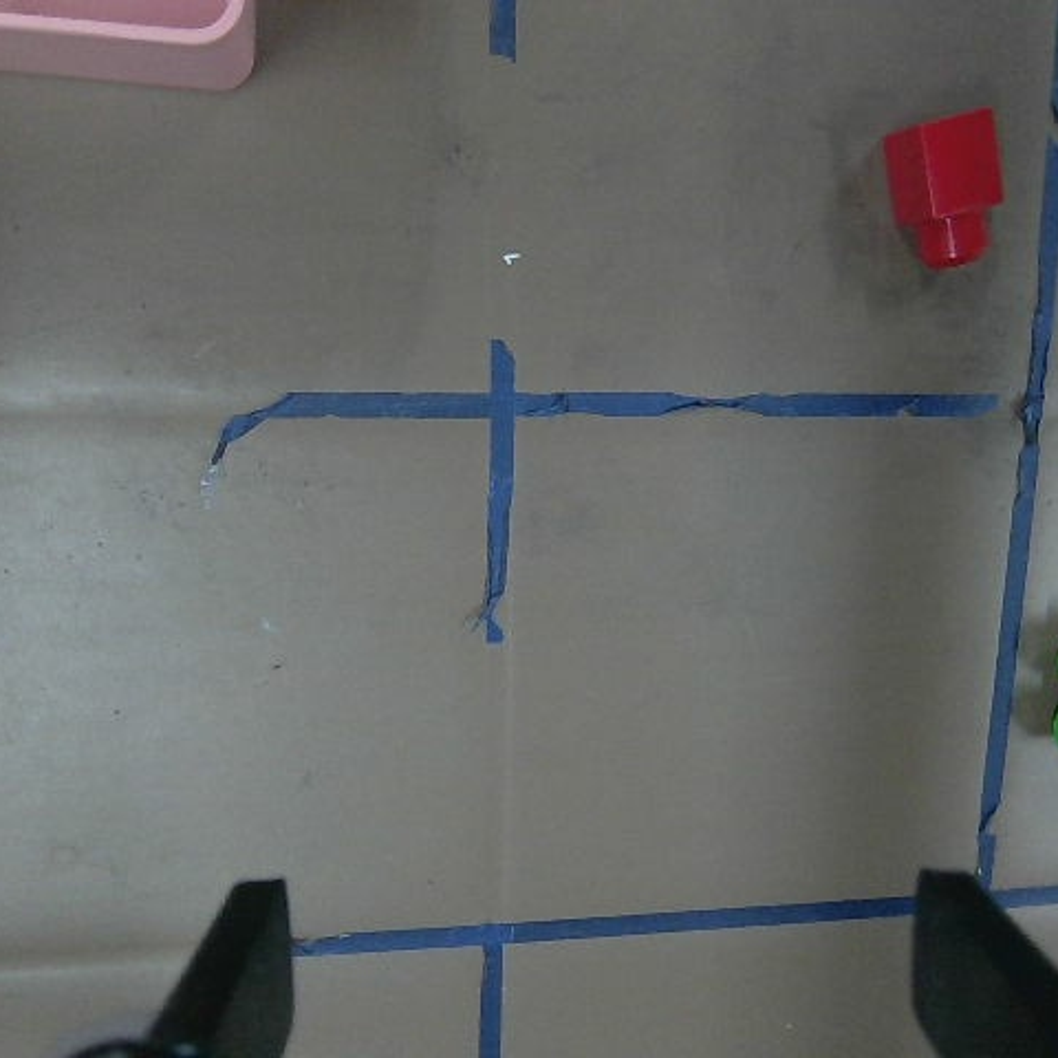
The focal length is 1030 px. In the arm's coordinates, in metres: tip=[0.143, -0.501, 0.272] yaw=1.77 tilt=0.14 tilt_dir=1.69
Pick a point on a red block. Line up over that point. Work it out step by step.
Red block: pixel (944, 164)
Spot straight below the gripper: (460, 588)
Offset right in the picture ~ 0.188 m
Offset up in the picture ~ 0.165 m
Picture right, in the arm's axes = (cos(yaw), sin(yaw)) = (cos(1.77), sin(1.77)) = (-0.198, 0.980)
Picture up, in the arm's axes = (-sin(yaw), cos(yaw)) = (-0.980, -0.198)
Move = offset right * picture right + offset up * picture up = 0.188 * (-0.198, 0.980) + 0.165 * (-0.980, -0.198) = (-0.199, 0.152) m
Goal = tip + move = (0.143, -0.501) + (-0.199, 0.152) = (-0.056, -0.349) m
Length of the move = sqrt((-0.199)**2 + 0.152**2) = 0.250 m
Lined up before moving (within 0.02 m)? 0.250 >= 0.02, so no
